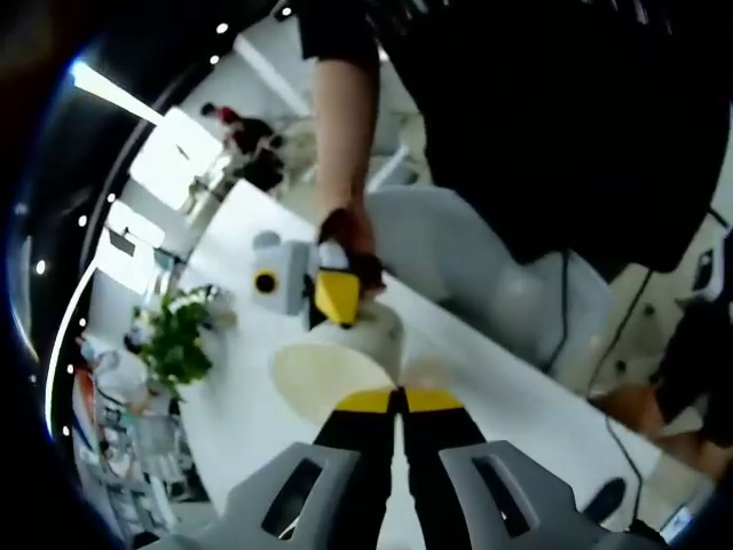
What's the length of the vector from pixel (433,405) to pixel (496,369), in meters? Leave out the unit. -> 0.29
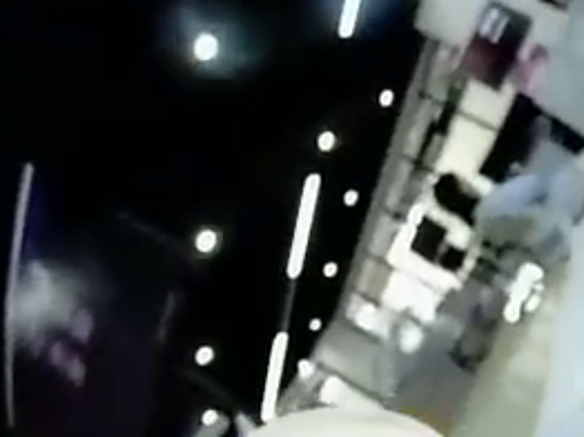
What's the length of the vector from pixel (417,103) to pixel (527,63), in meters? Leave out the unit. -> 2.92
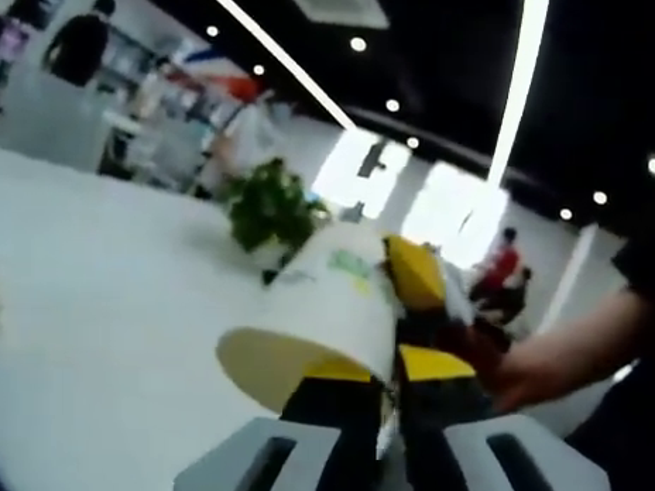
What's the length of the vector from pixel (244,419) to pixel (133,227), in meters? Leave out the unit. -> 0.61
